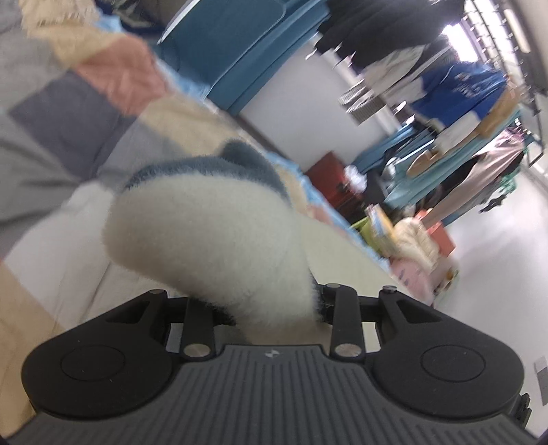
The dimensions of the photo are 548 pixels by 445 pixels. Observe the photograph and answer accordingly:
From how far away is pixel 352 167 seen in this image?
180.1 centimetres

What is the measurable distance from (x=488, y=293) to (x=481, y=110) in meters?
1.28

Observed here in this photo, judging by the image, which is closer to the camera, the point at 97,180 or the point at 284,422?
the point at 284,422

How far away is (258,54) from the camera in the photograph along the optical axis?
1.53 meters

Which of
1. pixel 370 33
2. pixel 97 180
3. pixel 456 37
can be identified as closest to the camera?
pixel 97 180

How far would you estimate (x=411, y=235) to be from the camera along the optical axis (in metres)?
1.59

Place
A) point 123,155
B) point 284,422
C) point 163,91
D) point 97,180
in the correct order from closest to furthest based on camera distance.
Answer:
point 284,422, point 97,180, point 123,155, point 163,91

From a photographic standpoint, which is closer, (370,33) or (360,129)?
(370,33)

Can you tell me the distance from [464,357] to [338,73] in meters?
2.03

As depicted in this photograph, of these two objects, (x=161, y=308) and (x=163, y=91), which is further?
(x=163, y=91)

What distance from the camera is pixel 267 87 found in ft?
5.92

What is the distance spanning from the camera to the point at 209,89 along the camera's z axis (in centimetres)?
102.7

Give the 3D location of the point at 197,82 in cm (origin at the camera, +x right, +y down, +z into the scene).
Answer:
(-32.8, -57.8, 97.3)

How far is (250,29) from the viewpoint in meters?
0.90

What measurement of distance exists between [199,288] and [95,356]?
0.140 feet

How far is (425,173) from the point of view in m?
1.21

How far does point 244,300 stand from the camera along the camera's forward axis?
0.09 meters

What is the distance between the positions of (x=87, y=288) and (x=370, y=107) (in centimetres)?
157.5

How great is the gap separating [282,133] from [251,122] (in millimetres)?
266

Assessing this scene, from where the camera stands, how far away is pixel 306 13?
1.36 m

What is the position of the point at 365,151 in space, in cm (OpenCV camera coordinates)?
(80.0, -56.3, 209.8)

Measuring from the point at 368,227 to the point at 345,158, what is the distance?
897 millimetres

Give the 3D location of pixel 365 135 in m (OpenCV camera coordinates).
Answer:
(0.776, -0.680, 2.010)
